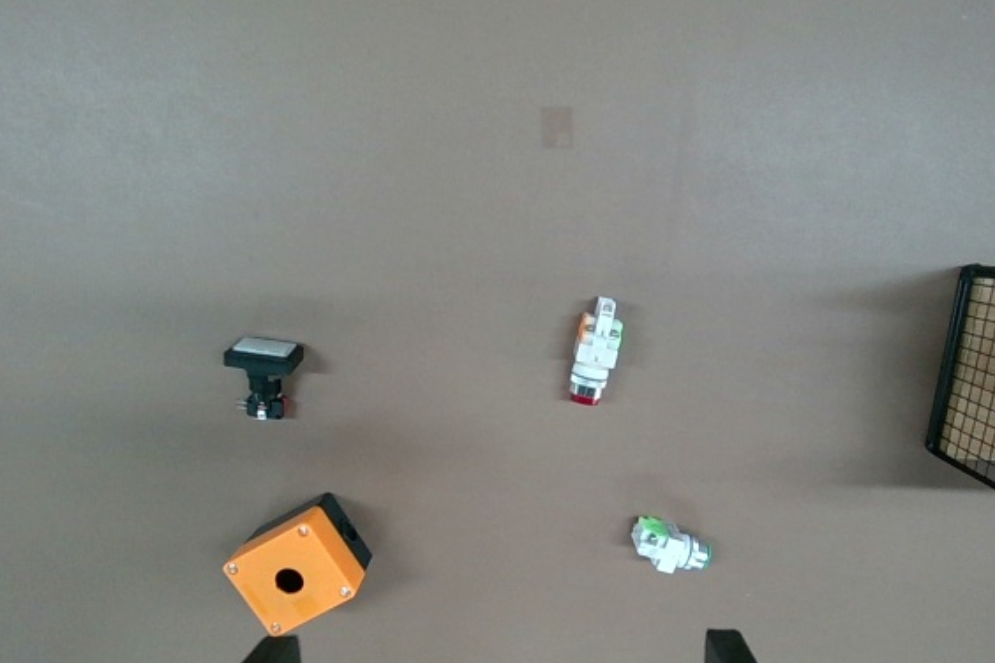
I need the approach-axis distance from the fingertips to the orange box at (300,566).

343 mm

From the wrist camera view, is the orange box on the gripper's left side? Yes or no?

Yes

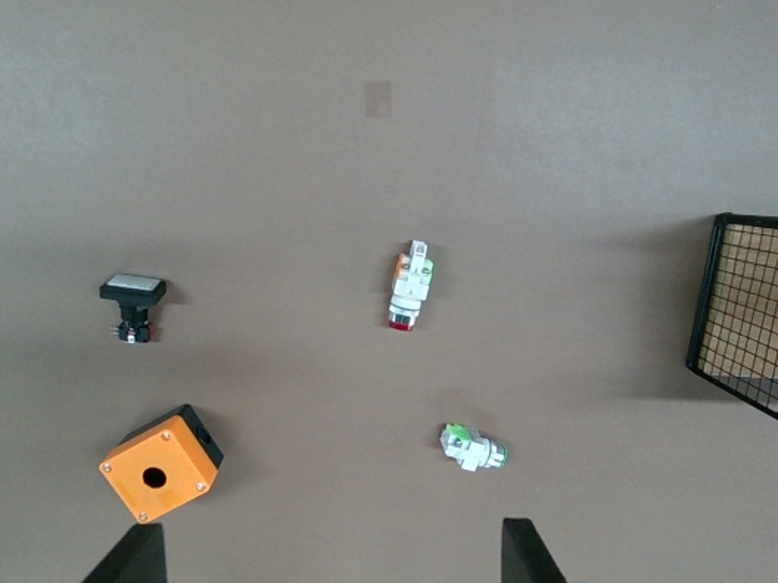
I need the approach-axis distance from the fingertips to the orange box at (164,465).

343 mm

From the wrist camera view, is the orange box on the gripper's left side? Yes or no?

Yes

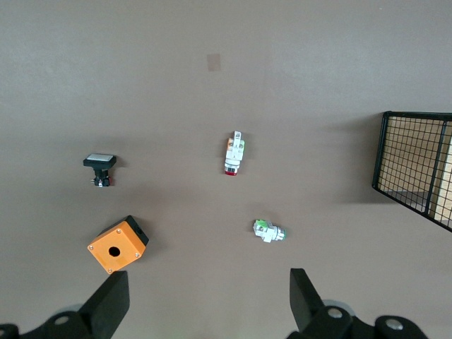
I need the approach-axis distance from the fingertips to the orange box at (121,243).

337 mm

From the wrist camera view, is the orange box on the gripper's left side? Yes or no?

Yes

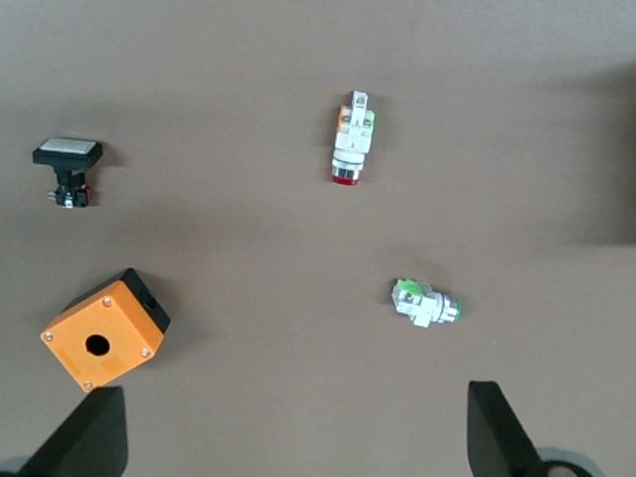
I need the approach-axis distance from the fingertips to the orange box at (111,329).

337 mm

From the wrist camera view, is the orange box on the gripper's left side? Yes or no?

Yes

